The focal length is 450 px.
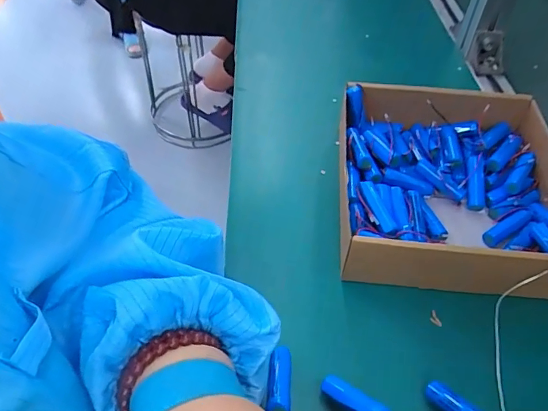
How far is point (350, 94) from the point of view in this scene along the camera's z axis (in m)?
0.443

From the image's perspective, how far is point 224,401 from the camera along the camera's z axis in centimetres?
19.3

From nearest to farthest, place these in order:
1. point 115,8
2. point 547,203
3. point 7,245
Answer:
point 7,245 → point 547,203 → point 115,8

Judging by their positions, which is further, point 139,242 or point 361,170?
point 361,170

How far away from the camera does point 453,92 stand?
1.461ft

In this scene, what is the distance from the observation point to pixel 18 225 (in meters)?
0.235

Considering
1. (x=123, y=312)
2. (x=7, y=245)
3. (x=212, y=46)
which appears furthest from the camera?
(x=212, y=46)

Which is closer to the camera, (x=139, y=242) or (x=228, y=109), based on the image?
(x=139, y=242)

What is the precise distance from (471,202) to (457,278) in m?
0.096

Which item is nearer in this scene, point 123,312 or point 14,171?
point 123,312

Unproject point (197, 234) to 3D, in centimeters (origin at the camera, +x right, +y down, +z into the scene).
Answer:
(-4.5, 1.7, 26.9)

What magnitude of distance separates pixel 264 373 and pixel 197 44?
1422mm

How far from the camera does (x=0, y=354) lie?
0.619ft

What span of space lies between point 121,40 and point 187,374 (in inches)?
78.07

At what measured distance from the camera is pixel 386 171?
39.5cm

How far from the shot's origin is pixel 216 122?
4.914 feet

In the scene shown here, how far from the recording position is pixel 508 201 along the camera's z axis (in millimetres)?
401

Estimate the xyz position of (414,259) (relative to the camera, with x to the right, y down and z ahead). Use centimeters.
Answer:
(10.3, 4.0, 33.1)

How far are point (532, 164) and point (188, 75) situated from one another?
125.6cm

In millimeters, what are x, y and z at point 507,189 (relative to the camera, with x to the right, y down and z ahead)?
(210, -14, 403)

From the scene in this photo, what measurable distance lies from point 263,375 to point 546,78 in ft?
2.421

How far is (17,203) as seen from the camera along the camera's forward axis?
0.239m

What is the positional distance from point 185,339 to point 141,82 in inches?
85.02
